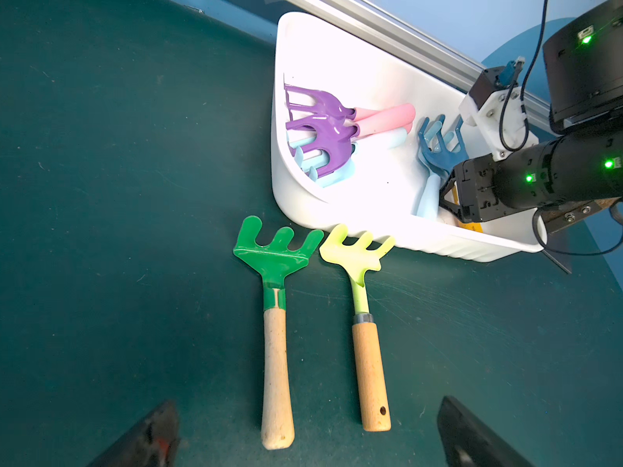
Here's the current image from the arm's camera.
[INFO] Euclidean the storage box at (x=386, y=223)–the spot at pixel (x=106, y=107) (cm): 27.0
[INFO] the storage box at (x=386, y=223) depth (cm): 24.1
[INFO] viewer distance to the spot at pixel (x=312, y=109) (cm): 32.0
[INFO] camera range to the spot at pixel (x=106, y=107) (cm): 23.6
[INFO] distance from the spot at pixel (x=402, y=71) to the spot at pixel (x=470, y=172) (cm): 17.1
